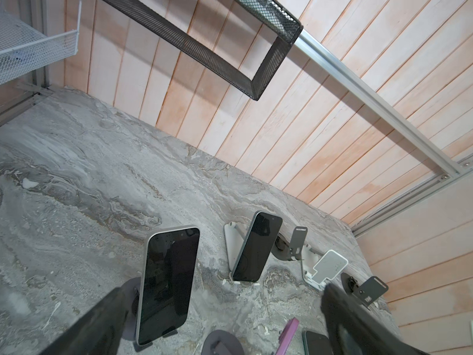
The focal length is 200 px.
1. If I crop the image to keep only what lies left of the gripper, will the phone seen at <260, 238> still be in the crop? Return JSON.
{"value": "no"}
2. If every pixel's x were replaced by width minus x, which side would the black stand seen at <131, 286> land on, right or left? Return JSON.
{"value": "right"}
